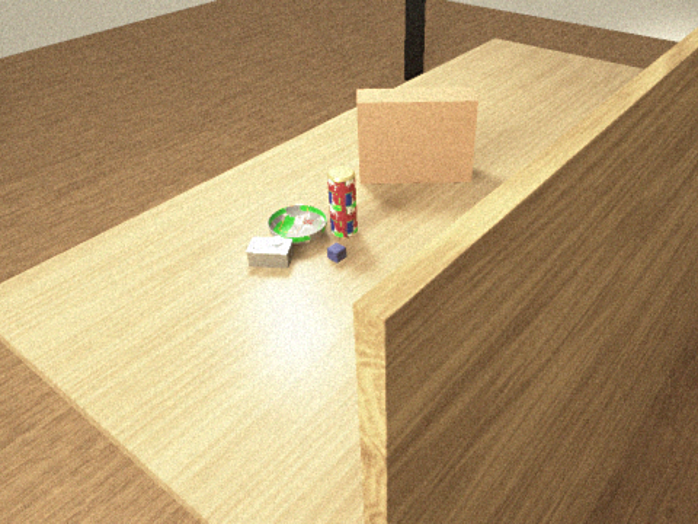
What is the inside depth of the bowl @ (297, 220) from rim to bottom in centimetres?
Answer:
3.1
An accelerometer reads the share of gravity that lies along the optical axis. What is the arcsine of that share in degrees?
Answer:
37
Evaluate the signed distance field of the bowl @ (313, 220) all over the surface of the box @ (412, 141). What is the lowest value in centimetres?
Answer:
17.2
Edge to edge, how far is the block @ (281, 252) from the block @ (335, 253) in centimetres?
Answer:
6.7
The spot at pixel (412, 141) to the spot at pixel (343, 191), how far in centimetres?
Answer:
25.7
